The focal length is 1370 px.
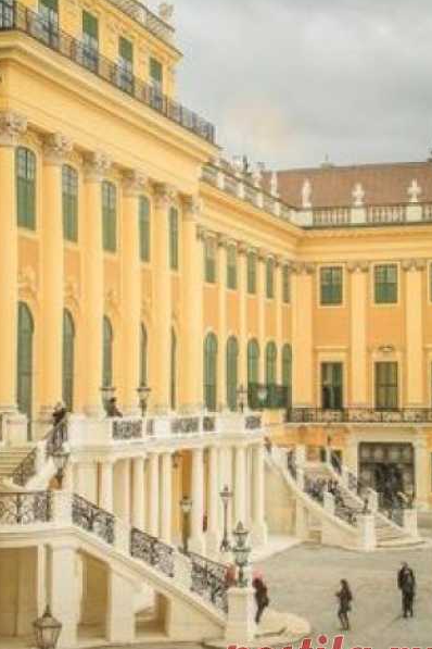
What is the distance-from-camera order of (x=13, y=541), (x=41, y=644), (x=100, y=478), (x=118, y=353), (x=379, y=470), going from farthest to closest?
(x=379, y=470) > (x=118, y=353) > (x=100, y=478) > (x=13, y=541) > (x=41, y=644)

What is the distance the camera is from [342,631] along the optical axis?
32412 mm

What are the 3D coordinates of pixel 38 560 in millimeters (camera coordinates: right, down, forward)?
(-3821, 5071, 29560)

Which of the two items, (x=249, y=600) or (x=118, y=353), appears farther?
(x=118, y=353)

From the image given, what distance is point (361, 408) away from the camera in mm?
65037

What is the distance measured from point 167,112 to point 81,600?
17908 millimetres

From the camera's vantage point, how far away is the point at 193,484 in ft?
137

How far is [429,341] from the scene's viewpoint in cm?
6481

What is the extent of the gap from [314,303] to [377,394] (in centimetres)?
529

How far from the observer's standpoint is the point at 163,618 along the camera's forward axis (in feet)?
105

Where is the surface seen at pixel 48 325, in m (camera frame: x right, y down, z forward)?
(-4.41, 0.03, 36.10)

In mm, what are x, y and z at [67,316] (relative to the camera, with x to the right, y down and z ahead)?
(-4109, -211, 38100)

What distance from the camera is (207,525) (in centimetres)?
4352

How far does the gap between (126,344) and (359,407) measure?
25875 mm

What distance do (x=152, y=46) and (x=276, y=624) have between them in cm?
2152

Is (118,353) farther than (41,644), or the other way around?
(118,353)

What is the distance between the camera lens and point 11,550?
30.4m

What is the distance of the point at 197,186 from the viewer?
156ft

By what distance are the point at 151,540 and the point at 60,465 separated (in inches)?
110

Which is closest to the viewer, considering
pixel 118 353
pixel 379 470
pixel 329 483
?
pixel 118 353

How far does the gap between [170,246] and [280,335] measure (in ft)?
61.3

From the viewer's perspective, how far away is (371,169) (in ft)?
237

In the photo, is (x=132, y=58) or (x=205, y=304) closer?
(x=132, y=58)
